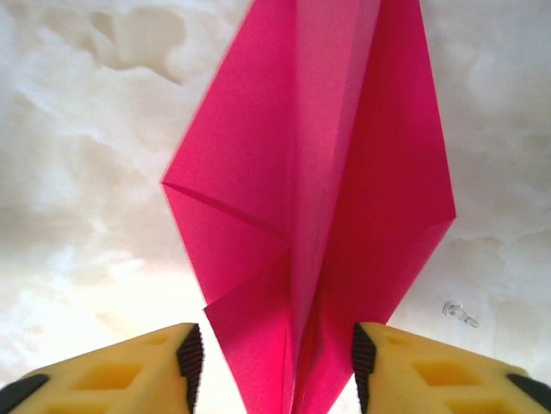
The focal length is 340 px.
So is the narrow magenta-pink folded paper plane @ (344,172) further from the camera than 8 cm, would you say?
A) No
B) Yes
B
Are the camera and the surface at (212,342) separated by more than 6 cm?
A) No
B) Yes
B
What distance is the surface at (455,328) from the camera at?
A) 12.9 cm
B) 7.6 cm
A
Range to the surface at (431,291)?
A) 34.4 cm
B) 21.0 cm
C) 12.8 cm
C
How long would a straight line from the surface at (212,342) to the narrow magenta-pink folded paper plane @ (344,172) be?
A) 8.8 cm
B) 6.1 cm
A
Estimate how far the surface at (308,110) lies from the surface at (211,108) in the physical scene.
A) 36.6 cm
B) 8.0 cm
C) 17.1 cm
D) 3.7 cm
D
